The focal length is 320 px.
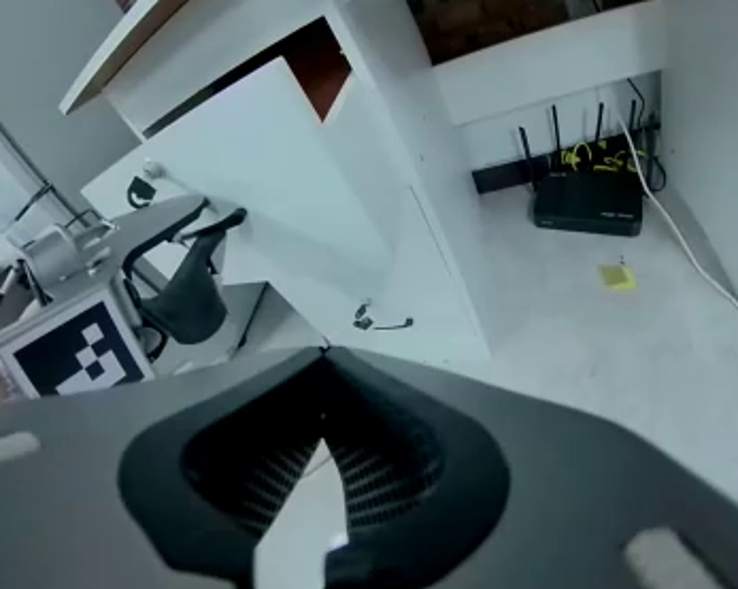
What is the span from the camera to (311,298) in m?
0.578

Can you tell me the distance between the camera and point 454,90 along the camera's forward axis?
0.570 metres

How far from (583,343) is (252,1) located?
0.714 m

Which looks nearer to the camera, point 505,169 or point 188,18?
point 188,18

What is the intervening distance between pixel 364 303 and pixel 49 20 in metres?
0.943

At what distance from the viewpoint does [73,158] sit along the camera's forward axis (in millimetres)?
468

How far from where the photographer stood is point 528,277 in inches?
27.13

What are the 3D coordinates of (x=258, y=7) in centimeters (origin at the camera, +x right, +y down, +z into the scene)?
(-8.8, -22.9, 18.1)

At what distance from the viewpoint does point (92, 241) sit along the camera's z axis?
0.158 m

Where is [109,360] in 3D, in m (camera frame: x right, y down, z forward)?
(-0.111, 0.037, 0.121)

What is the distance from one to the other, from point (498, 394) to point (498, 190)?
89.3cm

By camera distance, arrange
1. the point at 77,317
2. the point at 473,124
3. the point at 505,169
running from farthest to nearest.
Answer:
the point at 505,169 → the point at 473,124 → the point at 77,317

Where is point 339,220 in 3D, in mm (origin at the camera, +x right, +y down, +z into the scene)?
(-21, -52, 223)

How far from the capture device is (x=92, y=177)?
515 millimetres

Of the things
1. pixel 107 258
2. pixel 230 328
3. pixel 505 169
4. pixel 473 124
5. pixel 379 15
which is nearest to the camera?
pixel 107 258

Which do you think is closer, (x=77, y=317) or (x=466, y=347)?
(x=77, y=317)

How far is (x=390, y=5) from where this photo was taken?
333mm

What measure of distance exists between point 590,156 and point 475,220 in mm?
399

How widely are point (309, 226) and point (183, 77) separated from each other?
0.224 m

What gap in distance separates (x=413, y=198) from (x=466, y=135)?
20.70 inches

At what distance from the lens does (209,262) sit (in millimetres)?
229

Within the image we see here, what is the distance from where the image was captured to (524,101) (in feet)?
1.849

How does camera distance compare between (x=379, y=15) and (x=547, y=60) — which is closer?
(x=379, y=15)
